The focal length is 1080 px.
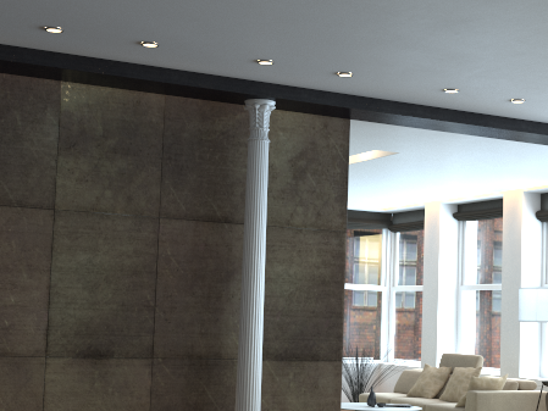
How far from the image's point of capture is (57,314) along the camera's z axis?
7.46m

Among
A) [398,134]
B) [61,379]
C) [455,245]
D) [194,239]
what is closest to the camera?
[61,379]

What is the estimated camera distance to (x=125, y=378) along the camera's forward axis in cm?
762

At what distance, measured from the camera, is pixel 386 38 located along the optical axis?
6424 mm

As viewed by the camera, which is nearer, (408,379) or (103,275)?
(103,275)

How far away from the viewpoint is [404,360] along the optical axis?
16184 mm

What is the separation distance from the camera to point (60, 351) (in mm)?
7447

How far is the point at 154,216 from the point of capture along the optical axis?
7.81 metres

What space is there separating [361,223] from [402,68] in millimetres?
9459

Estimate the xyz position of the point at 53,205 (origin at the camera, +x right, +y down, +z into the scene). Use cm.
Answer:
(-151, 0, 750)

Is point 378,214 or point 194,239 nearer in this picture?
point 194,239

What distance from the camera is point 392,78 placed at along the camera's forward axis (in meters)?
7.48

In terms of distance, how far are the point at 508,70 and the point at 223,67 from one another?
1.91m

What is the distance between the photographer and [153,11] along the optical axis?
609 cm

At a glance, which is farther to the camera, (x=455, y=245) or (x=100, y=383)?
(x=455, y=245)

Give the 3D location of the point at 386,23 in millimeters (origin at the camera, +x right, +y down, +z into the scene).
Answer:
(637, -1028, 6108)

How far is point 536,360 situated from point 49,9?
9061 millimetres

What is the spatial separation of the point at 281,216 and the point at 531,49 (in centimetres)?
251

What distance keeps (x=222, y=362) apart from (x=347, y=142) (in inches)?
78.6

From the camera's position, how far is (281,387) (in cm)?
813

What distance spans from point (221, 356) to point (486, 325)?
7.33 m

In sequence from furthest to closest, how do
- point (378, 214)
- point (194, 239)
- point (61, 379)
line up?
1. point (378, 214)
2. point (194, 239)
3. point (61, 379)

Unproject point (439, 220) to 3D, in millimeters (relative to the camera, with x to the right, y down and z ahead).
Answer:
(2336, 206, 15116)
